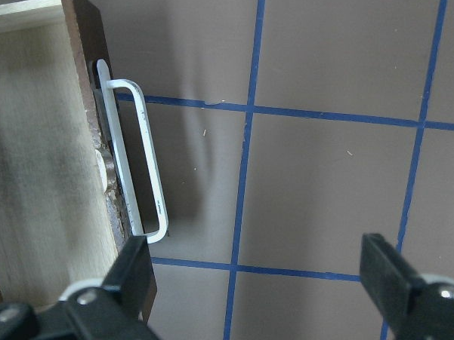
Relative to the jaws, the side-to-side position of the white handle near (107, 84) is 13.0 cm left.
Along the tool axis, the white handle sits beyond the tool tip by 18.9 cm.
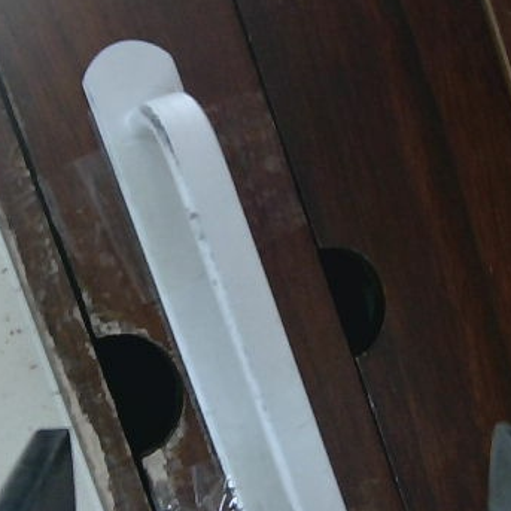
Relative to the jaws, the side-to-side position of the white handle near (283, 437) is 0.2 cm right.
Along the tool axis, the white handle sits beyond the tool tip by 2.6 cm.
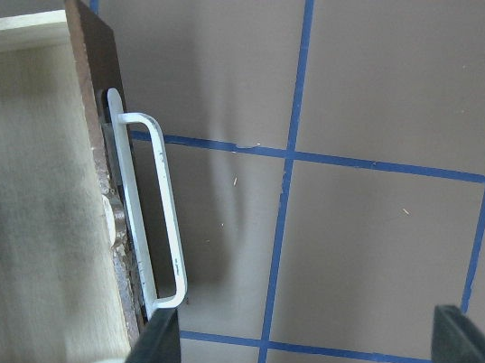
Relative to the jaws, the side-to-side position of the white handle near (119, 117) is 13.8 cm left.
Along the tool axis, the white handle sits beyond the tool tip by 19.1 cm.
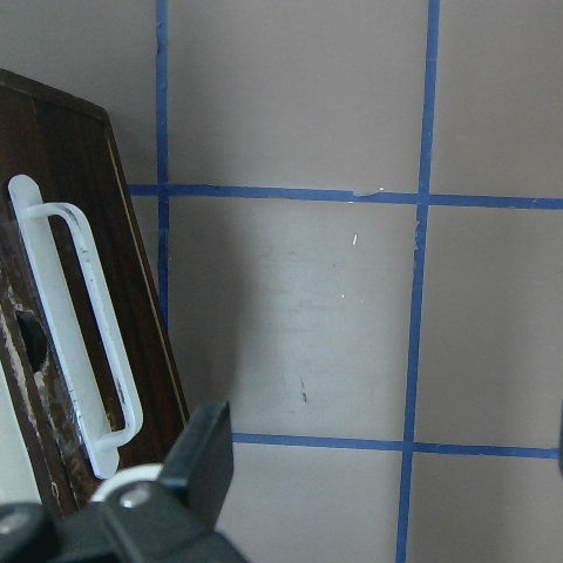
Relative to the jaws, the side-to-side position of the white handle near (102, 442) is 18.1 cm left.
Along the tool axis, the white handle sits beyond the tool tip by 17.7 cm.
